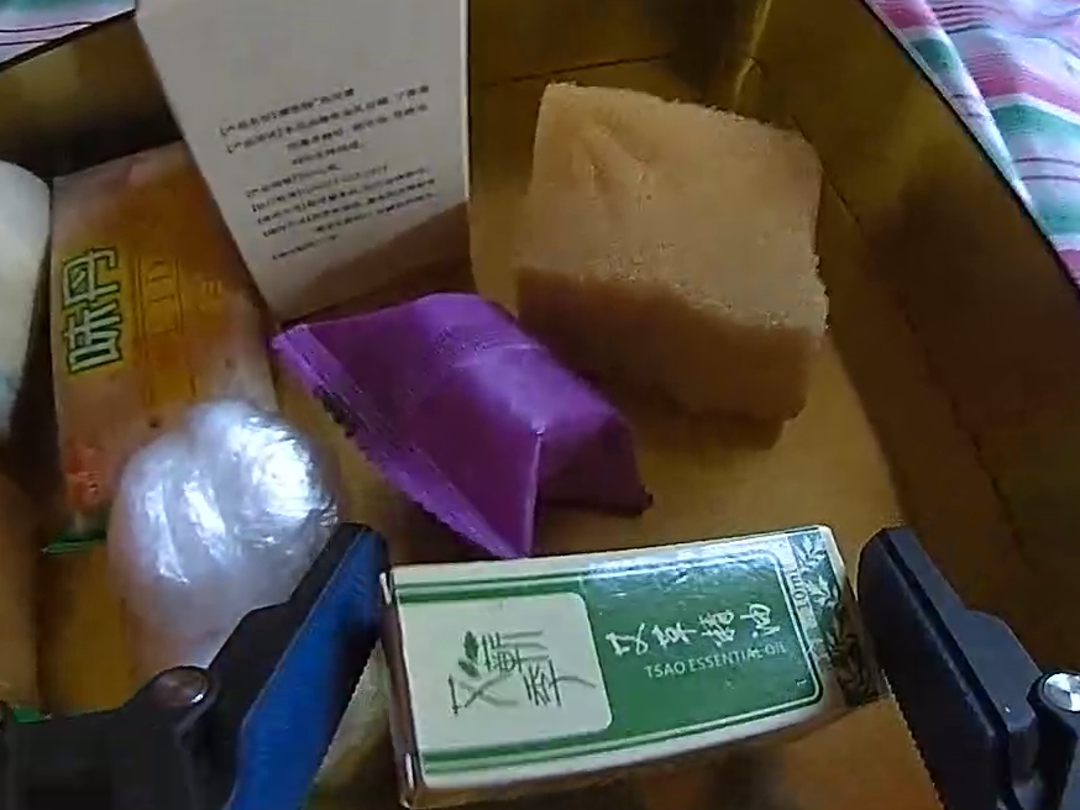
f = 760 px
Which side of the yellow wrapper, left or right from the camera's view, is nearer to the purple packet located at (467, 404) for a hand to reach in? Right
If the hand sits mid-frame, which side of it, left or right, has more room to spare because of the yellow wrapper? Right
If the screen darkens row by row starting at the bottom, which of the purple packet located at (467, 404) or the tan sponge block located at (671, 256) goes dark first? The purple packet
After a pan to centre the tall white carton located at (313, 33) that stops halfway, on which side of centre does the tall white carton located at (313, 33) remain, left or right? Left
